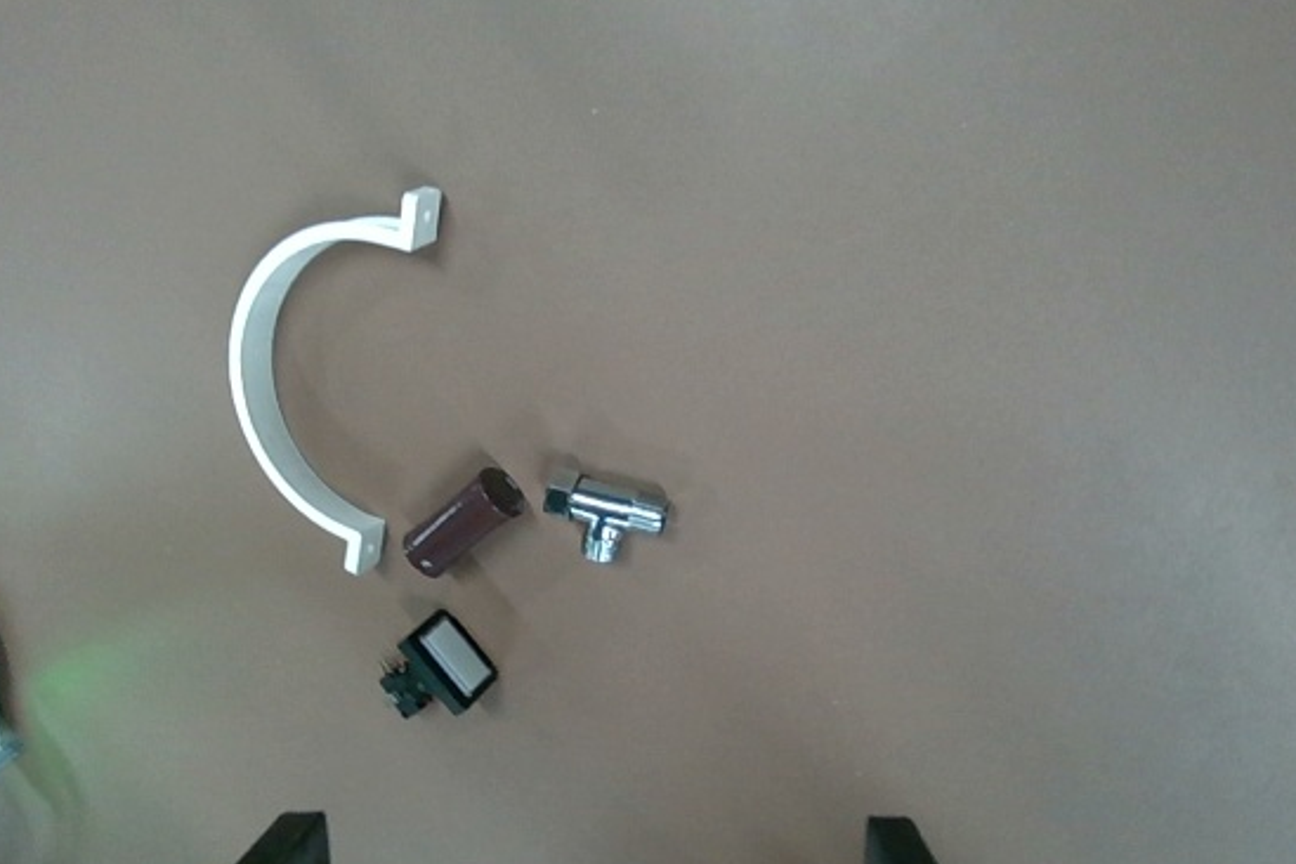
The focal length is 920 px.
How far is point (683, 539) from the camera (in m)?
0.454
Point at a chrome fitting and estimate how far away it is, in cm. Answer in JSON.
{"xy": [607, 508], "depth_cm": 43.8}
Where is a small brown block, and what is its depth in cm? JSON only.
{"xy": [459, 520], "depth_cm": 45.4}
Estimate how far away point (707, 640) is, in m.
0.469
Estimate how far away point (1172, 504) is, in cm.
39.1
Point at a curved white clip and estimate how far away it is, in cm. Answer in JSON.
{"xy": [256, 390], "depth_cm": 47.5}
